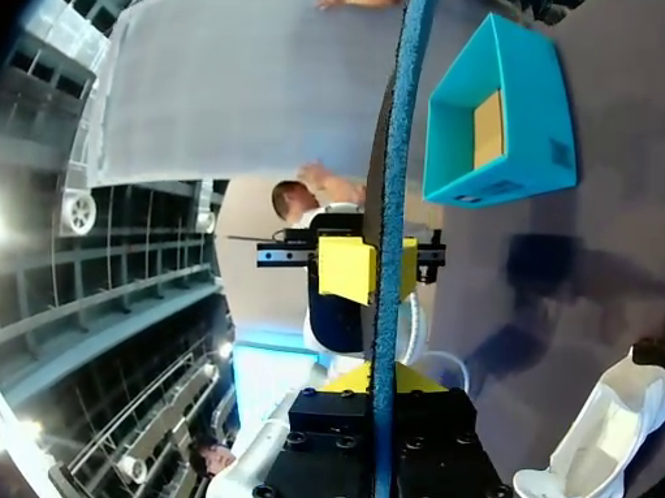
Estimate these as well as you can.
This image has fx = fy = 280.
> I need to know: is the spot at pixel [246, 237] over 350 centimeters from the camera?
No.
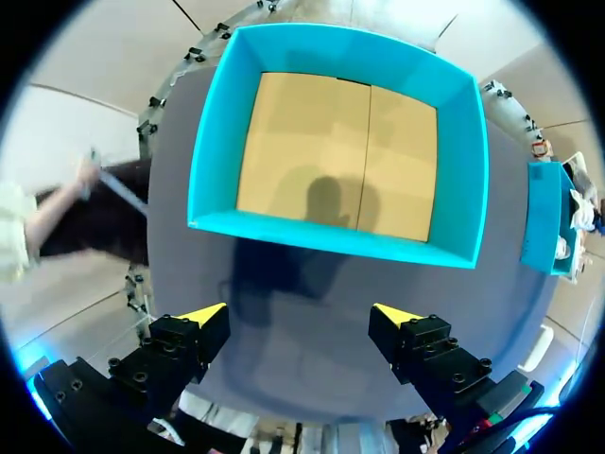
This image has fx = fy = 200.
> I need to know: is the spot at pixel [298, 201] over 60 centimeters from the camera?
No.
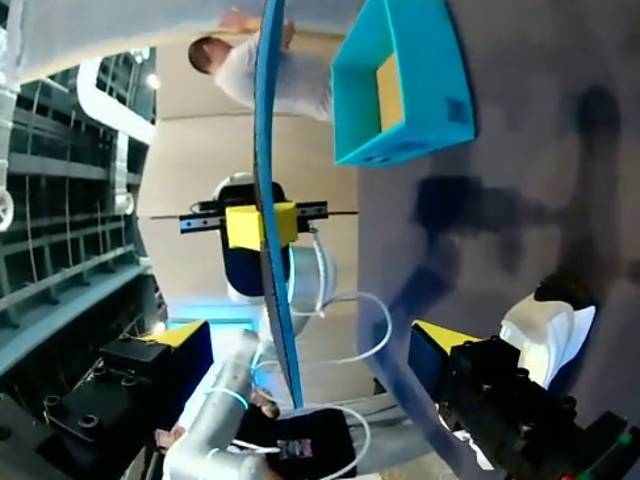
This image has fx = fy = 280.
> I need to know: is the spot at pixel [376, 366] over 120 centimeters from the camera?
No.
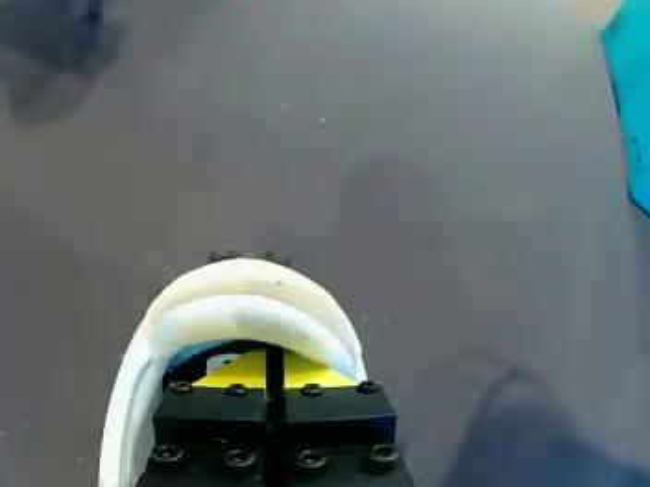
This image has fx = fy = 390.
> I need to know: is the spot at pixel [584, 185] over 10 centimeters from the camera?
Yes.
